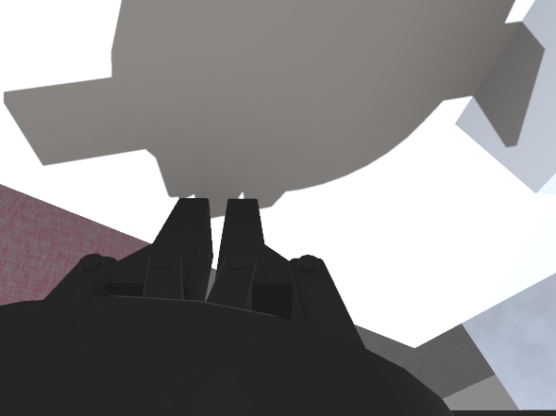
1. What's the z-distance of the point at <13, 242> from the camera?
I'd estimate 18.1 in.
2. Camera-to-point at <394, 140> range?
Looks like 4.7 in.
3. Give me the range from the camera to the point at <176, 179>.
Somewhere near 4.2 in.
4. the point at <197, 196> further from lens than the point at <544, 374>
no
